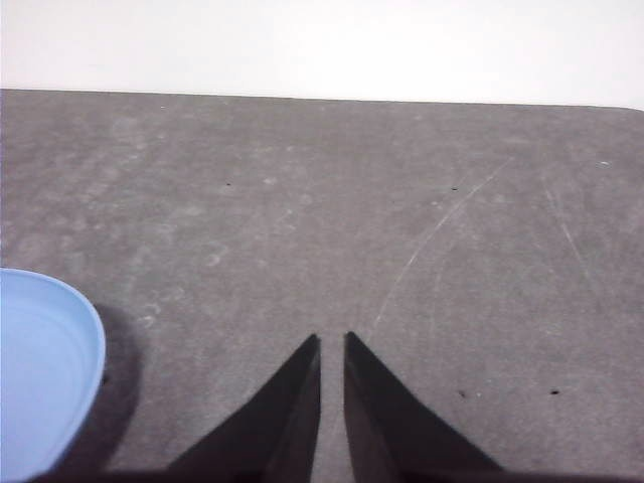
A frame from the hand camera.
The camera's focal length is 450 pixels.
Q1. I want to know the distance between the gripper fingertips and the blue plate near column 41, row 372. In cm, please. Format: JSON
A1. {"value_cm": 20.5}

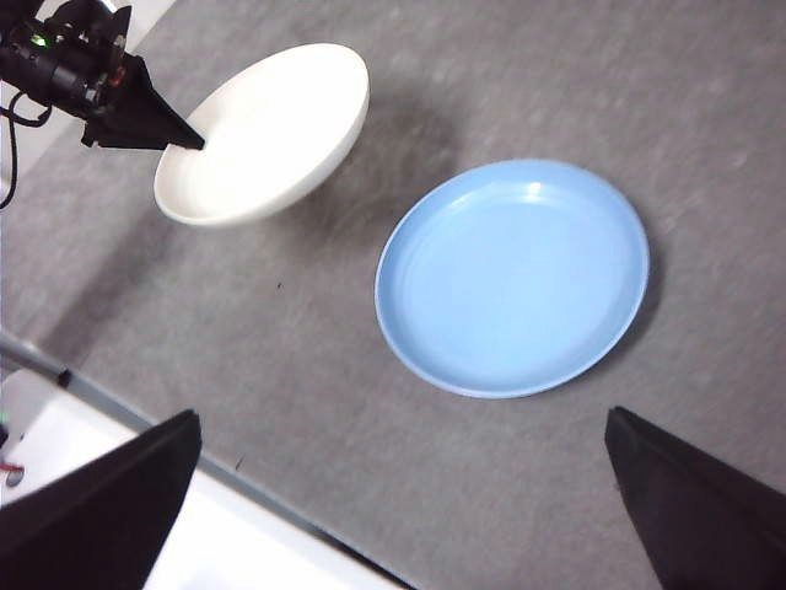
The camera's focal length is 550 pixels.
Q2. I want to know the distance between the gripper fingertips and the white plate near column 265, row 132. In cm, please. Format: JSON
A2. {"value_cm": 41.1}

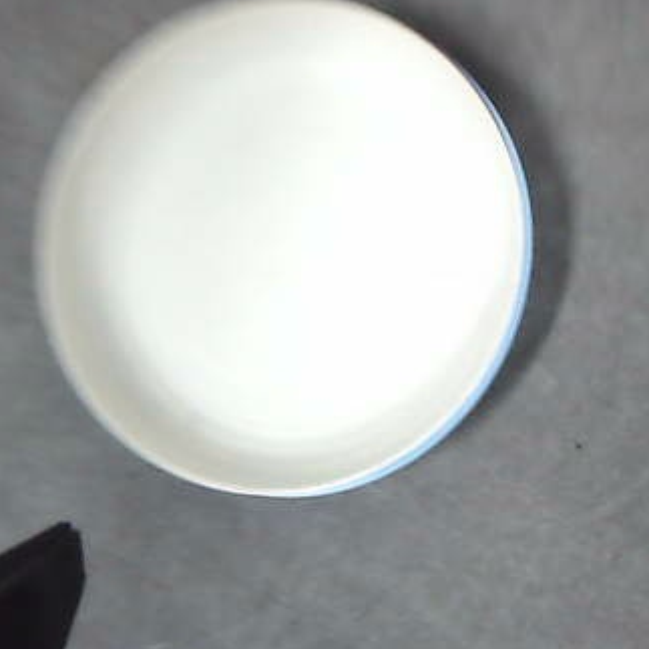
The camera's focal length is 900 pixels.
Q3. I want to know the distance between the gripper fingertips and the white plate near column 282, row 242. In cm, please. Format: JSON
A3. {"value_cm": 28.0}

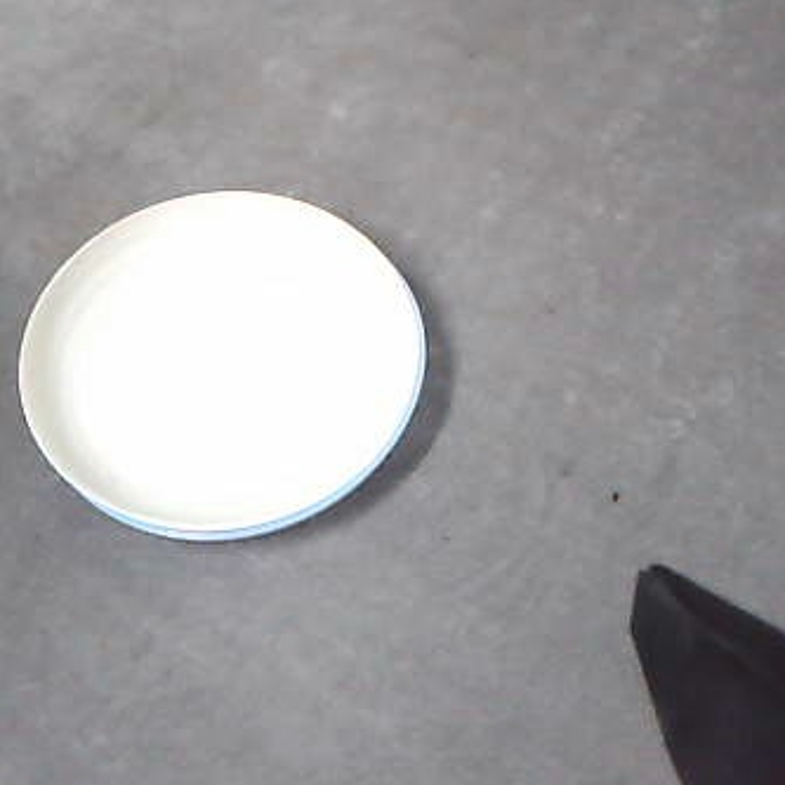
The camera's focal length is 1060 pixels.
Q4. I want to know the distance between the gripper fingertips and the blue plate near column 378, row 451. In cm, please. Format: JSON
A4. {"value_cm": 38.0}

